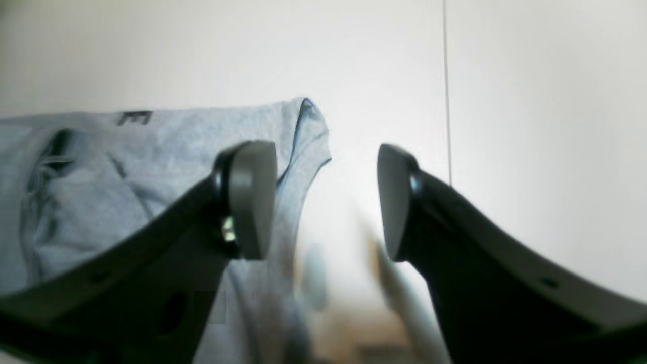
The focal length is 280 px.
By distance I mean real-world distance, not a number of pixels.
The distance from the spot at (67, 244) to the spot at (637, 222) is 44.9 centimetres.
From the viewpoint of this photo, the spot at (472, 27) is 23.6 centimetres away.
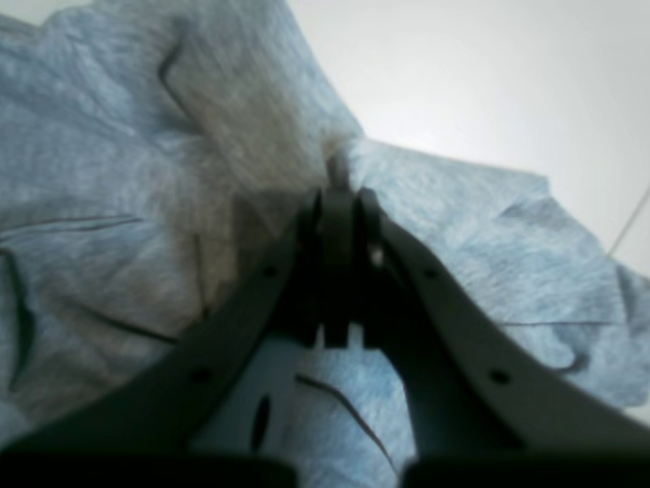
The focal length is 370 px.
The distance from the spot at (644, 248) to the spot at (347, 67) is 15.3 centimetres.
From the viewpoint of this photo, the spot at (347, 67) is 14.8 centimetres away.
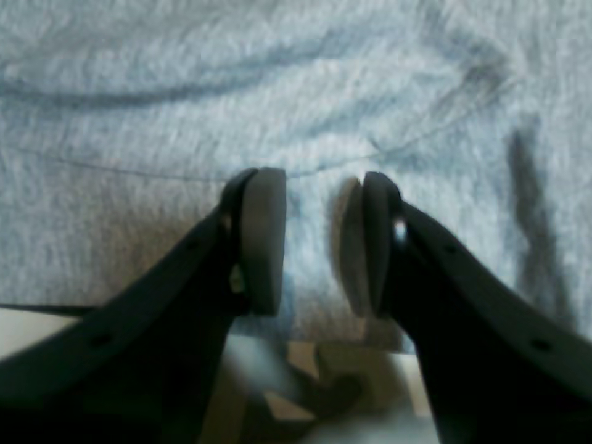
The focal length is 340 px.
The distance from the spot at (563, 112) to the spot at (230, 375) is 15.6 centimetres.
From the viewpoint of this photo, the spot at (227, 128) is 11.2 centimetres away.
